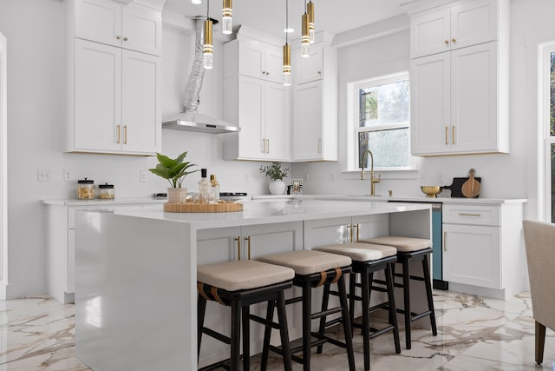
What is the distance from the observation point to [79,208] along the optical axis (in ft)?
12.1

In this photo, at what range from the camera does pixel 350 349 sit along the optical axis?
2.29m

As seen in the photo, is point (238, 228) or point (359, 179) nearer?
point (238, 228)

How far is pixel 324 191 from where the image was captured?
595 centimetres

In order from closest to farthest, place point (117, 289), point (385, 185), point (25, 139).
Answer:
point (117, 289)
point (25, 139)
point (385, 185)

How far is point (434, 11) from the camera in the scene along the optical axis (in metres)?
4.44

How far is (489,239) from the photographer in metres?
3.85

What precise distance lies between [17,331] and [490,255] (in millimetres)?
3742

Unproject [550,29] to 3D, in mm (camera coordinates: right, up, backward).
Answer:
(2491, 1426, -4043)

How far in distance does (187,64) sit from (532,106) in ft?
11.9

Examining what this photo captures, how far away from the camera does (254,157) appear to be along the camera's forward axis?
5473 mm

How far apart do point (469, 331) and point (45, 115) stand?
398 centimetres

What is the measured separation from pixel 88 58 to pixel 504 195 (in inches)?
162

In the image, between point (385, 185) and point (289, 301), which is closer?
point (289, 301)

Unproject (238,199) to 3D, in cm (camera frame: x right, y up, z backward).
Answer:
(-45, -16, -505)

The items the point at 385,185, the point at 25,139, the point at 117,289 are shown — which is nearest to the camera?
the point at 117,289

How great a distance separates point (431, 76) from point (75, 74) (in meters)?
3.41

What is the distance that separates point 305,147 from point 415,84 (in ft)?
5.39

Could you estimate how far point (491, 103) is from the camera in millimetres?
4094

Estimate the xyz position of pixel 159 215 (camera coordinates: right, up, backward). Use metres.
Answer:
(-0.56, -0.14, -2.11)

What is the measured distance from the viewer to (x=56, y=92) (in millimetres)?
4160

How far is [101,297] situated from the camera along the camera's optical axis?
233cm

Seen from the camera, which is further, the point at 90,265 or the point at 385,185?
the point at 385,185
